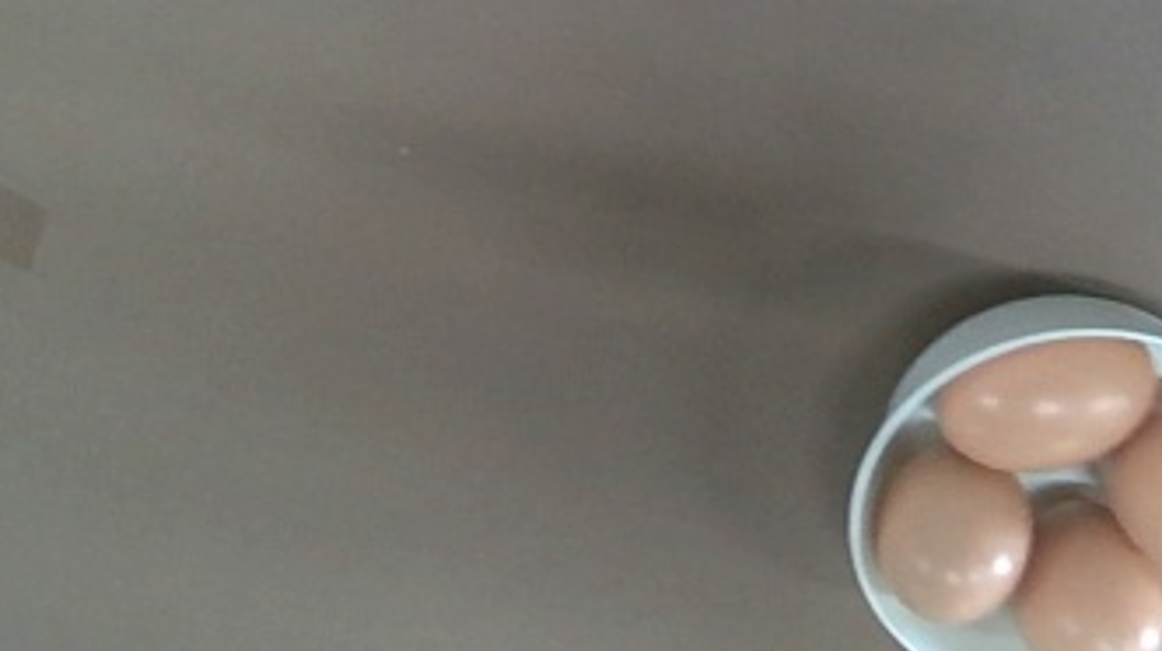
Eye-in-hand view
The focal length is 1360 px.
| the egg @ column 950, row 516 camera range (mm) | 360 |
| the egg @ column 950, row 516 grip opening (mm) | 40 |
